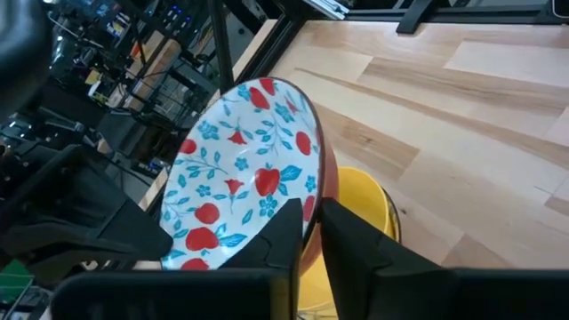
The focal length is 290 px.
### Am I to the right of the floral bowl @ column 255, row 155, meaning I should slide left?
yep

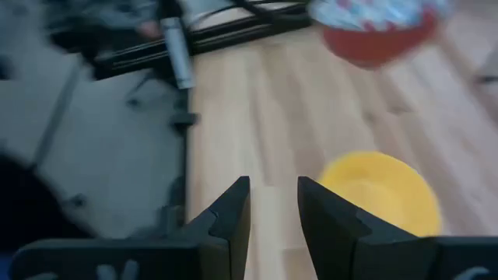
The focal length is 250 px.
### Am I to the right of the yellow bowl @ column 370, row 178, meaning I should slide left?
nope

